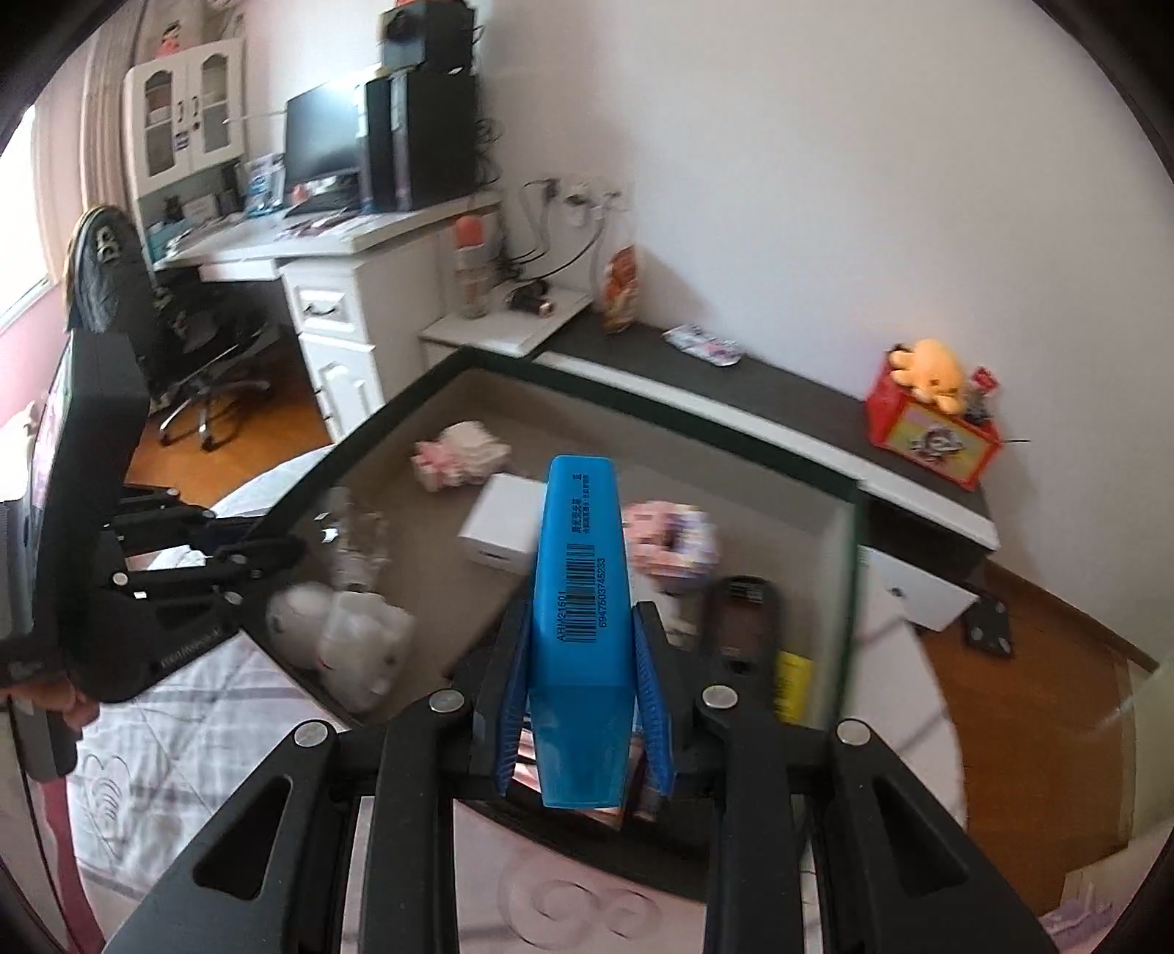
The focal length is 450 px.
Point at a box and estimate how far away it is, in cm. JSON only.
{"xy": [499, 534], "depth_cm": 23.1}
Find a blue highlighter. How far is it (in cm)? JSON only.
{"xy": [580, 634], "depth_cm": 10.5}
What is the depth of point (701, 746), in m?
0.068
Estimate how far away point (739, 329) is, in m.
1.056
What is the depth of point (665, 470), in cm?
29.1
